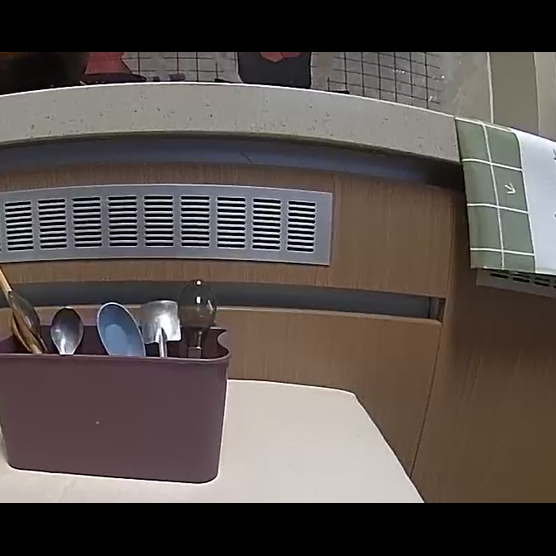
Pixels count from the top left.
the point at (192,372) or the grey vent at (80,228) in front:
The point at (192,372).
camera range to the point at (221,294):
56 cm.
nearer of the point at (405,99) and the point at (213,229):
The point at (213,229).
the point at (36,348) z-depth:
38 cm.
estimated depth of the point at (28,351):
39 cm.
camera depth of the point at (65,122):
47 cm.
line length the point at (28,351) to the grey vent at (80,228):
17 cm.
